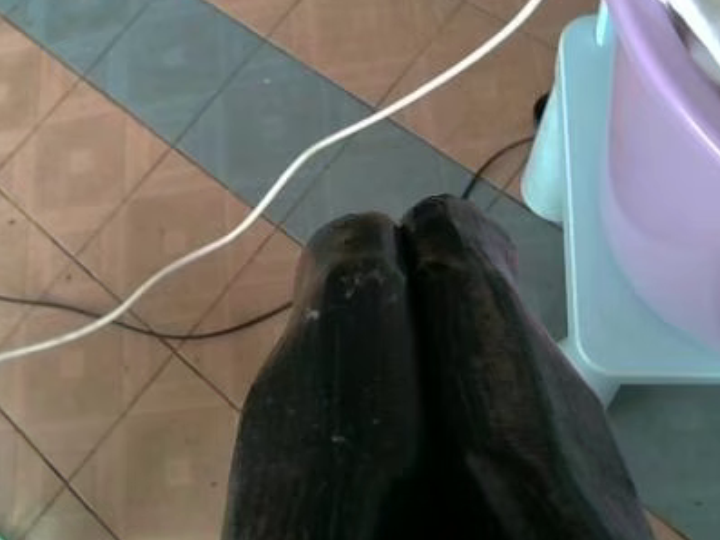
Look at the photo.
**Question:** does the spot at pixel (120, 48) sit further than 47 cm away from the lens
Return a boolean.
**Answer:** true

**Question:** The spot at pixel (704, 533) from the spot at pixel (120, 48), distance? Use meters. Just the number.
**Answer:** 0.906

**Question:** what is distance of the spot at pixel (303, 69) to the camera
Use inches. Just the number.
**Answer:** 36.6

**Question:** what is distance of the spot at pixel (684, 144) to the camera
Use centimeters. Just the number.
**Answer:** 23.3

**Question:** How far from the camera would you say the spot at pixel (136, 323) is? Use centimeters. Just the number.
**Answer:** 90.1

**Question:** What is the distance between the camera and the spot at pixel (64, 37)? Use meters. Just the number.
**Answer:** 1.010

